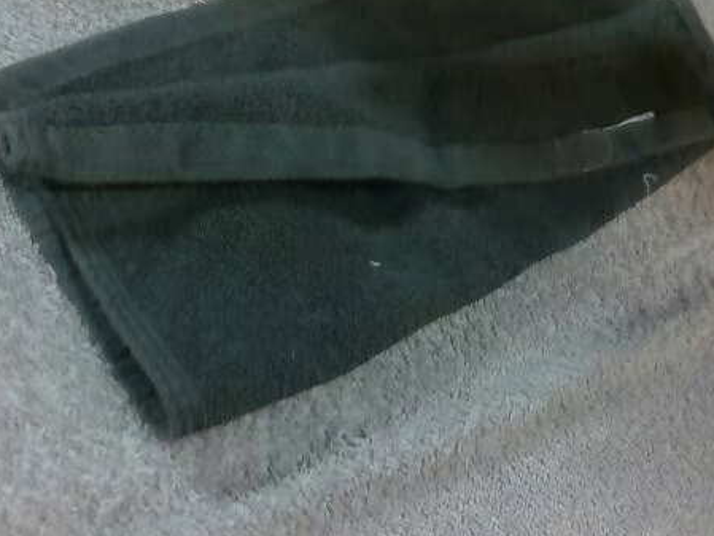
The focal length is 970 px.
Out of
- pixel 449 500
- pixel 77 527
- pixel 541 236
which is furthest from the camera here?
pixel 541 236

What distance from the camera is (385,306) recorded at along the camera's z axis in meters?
0.314

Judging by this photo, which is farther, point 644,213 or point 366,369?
point 644,213

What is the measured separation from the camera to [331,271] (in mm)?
310

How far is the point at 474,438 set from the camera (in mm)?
312

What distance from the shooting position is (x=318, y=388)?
0.973ft

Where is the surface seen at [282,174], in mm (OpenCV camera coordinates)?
(-24, -30, 315)

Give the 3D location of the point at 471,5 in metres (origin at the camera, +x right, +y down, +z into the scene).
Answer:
(0.043, -0.098, 0.369)

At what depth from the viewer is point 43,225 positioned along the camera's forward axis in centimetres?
28.0

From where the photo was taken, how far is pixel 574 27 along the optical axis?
38.5cm

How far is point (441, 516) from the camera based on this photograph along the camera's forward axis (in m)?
0.298

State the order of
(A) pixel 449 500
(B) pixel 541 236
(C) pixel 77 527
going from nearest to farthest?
(C) pixel 77 527
(A) pixel 449 500
(B) pixel 541 236

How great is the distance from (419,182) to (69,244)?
117 millimetres

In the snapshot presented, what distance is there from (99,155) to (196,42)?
52 mm

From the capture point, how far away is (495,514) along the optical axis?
305 mm

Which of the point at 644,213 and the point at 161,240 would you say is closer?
the point at 161,240

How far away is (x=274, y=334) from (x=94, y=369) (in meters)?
0.053

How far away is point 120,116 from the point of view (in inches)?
11.77

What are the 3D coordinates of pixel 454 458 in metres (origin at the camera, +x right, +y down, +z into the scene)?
(0.031, 0.061, 0.306)

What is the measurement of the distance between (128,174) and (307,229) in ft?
0.186

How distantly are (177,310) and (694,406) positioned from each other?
19.3 cm

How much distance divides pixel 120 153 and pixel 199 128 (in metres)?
0.027

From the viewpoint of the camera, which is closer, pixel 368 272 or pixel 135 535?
pixel 135 535
